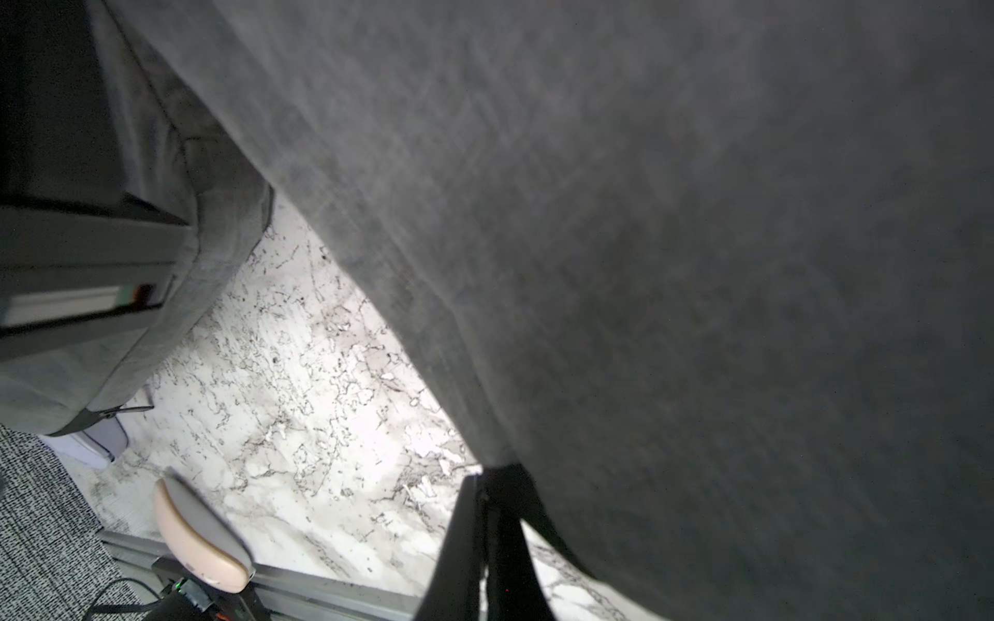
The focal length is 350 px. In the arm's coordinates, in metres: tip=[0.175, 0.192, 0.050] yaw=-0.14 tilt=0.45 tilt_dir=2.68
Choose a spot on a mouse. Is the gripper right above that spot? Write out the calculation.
Mouse: at (200, 543)
Where the gripper would land: (537, 418)
Gap right in the picture ≈ -0.256 m
Gap up in the picture ≈ -0.172 m
Picture right, in the arm's axes = (cos(yaw), sin(yaw)) = (cos(-0.14), sin(-0.14)) = (0.990, -0.140)
Picture up, in the arm's axes = (-sin(yaw), cos(yaw)) = (0.140, 0.990)
Move = gap right * picture right + gap up * picture up = -0.256 * (0.990, -0.140) + (-0.172) * (0.140, 0.990) = (-0.278, -0.134) m
Target = tip + move = (0.175, 0.192) + (-0.278, -0.134) = (-0.103, 0.058) m
Length of the move = sqrt((-0.278)^2 + (-0.134)^2) = 0.309 m
Lined up (within 0.02 m)? 0.309 >= 0.02, so no
